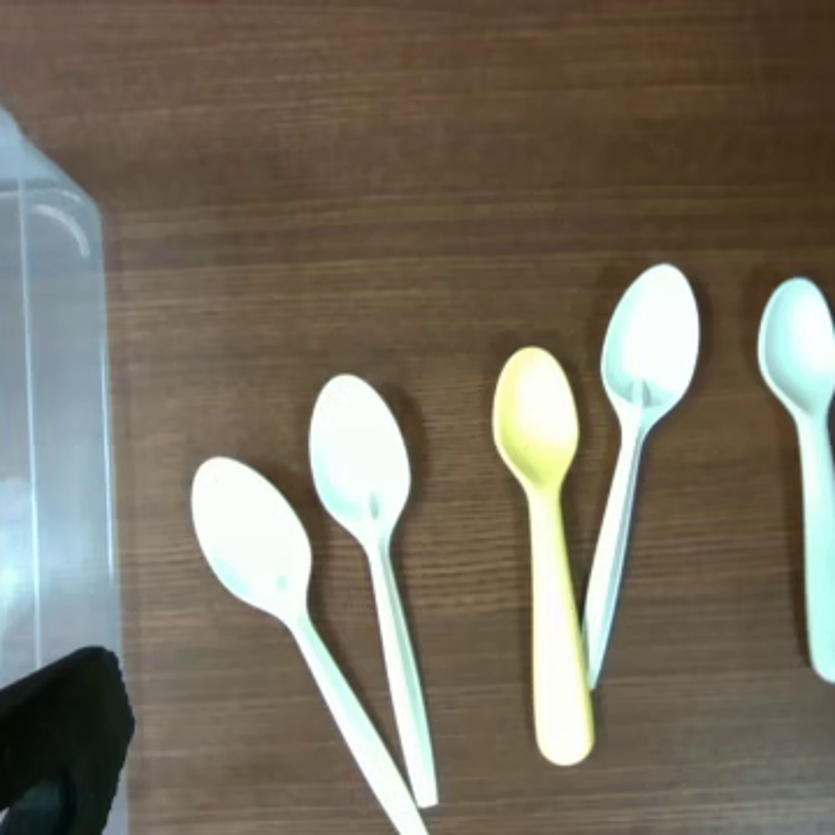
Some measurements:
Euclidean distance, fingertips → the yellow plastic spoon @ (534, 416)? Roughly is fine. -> 20 centimeters away.
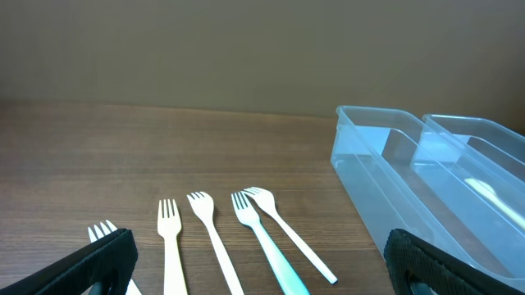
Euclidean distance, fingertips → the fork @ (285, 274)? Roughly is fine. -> 20 centimeters away.
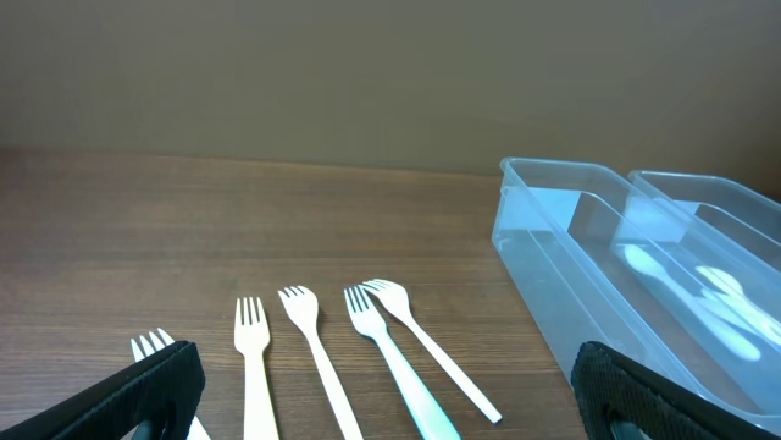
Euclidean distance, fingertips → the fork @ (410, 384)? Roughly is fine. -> 21 centimeters away.
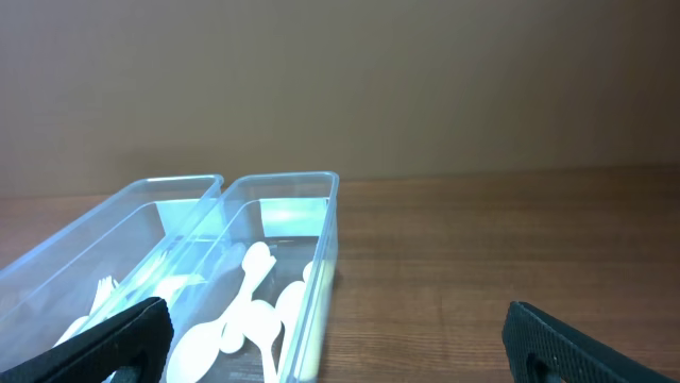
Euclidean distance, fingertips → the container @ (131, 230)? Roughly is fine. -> 43 centimeters away.
